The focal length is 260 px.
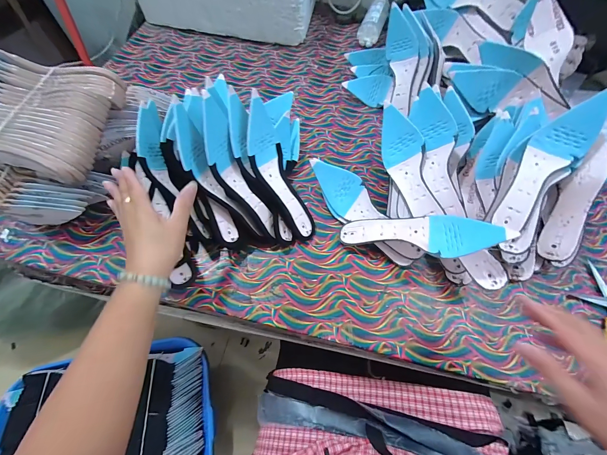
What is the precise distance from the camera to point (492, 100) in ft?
1.57

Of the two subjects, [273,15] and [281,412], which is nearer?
[281,412]

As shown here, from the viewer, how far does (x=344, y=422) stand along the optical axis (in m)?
0.43

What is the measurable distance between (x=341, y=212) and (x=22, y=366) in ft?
4.69

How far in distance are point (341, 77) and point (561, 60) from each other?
0.43 m

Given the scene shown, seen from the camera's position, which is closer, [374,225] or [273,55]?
[374,225]

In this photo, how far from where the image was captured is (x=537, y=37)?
1.498ft

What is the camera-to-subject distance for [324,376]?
1.550 ft

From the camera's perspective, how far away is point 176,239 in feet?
1.07

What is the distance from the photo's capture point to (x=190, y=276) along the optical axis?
417mm

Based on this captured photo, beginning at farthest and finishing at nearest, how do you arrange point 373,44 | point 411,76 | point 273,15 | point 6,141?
point 373,44 > point 273,15 > point 411,76 > point 6,141

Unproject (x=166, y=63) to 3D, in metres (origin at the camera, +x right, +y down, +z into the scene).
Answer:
(-0.355, -0.427, 0.680)

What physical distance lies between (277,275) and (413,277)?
233 millimetres

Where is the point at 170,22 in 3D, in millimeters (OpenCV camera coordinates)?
(-374, -577, 738)

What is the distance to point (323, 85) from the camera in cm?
67.3

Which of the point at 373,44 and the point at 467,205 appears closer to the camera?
the point at 467,205

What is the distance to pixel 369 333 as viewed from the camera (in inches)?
16.18

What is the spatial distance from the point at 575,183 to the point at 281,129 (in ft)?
1.61

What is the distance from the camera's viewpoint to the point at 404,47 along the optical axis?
57.3 cm

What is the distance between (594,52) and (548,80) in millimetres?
571

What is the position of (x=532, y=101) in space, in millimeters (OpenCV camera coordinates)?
(400, -219, 458)

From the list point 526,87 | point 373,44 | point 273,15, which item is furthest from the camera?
point 373,44

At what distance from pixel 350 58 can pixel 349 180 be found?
379mm
